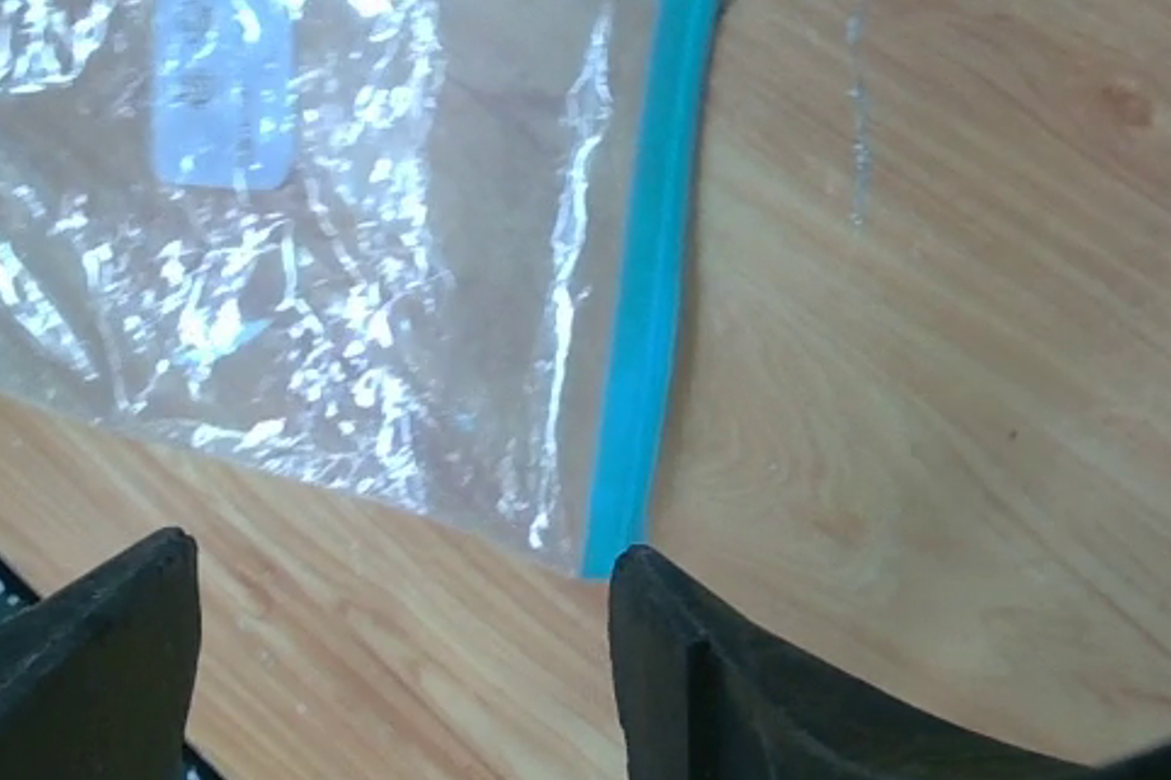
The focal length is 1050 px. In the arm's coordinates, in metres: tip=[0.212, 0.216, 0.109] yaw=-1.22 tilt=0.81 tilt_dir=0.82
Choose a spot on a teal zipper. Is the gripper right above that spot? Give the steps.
Teal zipper: at (623, 455)
Where the gripper would land: (596, 449)
Offset right in the picture ≈ 0.006 m
Offset up in the picture ≈ -0.001 m
Picture right, in the arm's axes = (cos(yaw), sin(yaw)) = (cos(-1.22), sin(-1.22)) = (0.344, -0.939)
Picture up, in the arm's axes = (-sin(yaw), cos(yaw)) = (0.939, 0.344)
Move = offset right × picture right + offset up × picture up = 0.006 × (0.344, -0.939) + (-0.001) × (0.939, 0.344) = (0.001, -0.006) m
Target = tip + move = (0.212, 0.216) + (0.001, -0.006) = (0.213, 0.210) m
Distance to move = √(0.001² + (-0.006)²) = 0.006 m
Lined up (within 0.02 m)? 0.006 < 0.02, so yes
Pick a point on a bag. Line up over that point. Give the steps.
Bag: at (185, 110)
Where the gripper would land: (596, 449)
Offset right in the picture ≈ -0.109 m
Offset up in the picture ≈ 0.078 m
Picture right, in the arm's axes = (cos(yaw), sin(yaw)) = (cos(-1.22), sin(-1.22)) = (0.344, -0.939)
Picture up, in the arm's axes = (-sin(yaw), cos(yaw)) = (0.939, 0.344)
Move = offset right × picture right + offset up × picture up = -0.109 × (0.344, -0.939) + 0.078 × (0.939, 0.344) = (0.036, 0.129) m
Target = tip + move = (0.212, 0.216) + (0.036, 0.129) = (0.248, 0.345) m
Distance to move = √(0.036² + 0.129²) = 0.134 m
Lined up already (within 0.02 m)? 0.134 ≥ 0.02, so no
